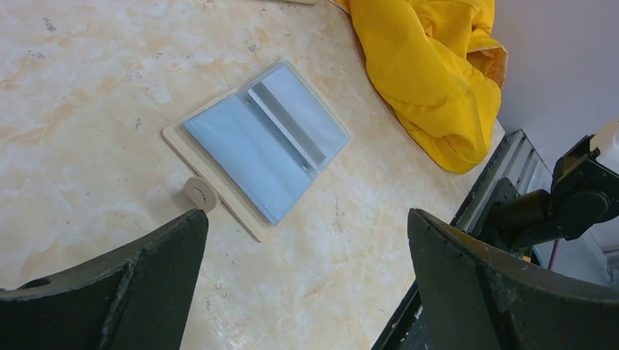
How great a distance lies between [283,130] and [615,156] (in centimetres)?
32.1

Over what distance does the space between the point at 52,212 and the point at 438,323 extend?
0.629ft

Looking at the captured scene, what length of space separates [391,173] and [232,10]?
22.8 centimetres

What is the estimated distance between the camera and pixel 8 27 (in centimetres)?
20.3

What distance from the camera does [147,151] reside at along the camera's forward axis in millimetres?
225

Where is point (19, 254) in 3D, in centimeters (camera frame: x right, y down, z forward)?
(-14.1, 3.9, 16.7)

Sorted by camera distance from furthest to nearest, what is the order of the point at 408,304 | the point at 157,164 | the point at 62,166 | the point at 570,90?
1. the point at 570,90
2. the point at 408,304
3. the point at 157,164
4. the point at 62,166

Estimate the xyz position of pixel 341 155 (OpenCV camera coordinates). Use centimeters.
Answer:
(3.1, -1.8, 33.9)

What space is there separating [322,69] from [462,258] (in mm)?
313

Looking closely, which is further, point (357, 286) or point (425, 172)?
point (425, 172)

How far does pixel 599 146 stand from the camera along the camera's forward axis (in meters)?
0.35

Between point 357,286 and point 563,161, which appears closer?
point 357,286

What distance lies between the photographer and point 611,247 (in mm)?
680

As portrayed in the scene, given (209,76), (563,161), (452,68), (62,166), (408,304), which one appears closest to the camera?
(62,166)

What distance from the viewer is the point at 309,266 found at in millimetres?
266

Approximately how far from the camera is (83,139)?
0.20 m

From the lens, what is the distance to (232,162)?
0.810ft

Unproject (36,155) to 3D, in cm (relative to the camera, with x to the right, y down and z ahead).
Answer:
(-14.9, -1.0, 18.6)

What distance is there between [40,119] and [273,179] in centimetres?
14.7

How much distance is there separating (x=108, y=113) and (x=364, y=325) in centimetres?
23.9

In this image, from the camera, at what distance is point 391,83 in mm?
399

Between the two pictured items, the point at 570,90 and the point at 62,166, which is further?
the point at 570,90

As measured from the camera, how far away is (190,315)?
0.663 feet
